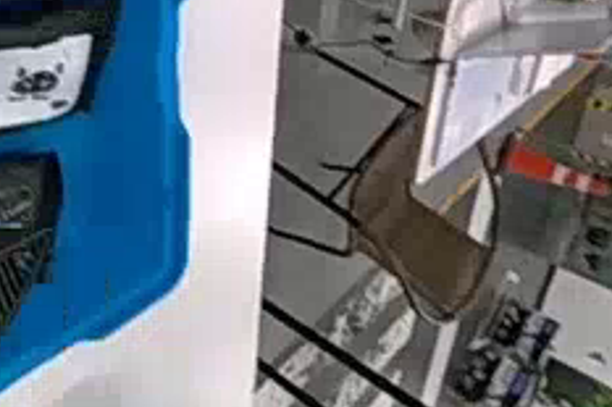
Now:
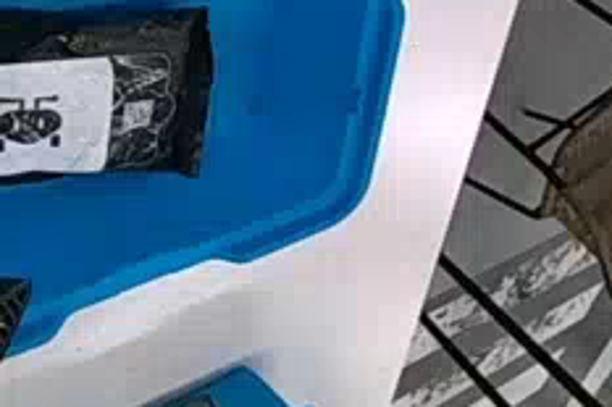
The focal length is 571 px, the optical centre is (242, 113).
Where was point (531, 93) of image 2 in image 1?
[326, 148]
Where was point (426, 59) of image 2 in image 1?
[217, 153]
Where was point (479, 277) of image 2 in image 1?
[318, 324]
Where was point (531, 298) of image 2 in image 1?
[364, 330]
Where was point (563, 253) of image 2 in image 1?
[380, 282]
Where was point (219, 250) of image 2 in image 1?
[82, 333]
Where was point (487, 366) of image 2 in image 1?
[341, 406]
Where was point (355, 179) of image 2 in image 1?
[177, 257]
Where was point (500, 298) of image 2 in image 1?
[337, 338]
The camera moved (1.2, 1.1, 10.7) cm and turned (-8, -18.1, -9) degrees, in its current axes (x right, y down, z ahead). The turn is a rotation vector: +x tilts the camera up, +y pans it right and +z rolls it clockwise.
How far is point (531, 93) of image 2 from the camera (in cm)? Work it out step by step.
Match in image 1: (326, 148)
Lens distortion: small
With the camera's turn undone = (326, 148) rotated by (8, 18.1, 9) degrees = (525, 97)
Disparity in x = 525 - 531 = -6 px, too small to triangulate
Estimated depth: about 200.7 cm
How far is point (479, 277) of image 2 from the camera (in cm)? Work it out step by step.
Match in image 1: (318, 324)
Lens distortion: small
With the camera's turn undone = (318, 324) rotated by (8, 18.1, 9) degrees = (477, 275)
Disparity in x = 477 - 479 = -2 px, too small to triangulate
Estimated depth: about 266.9 cm
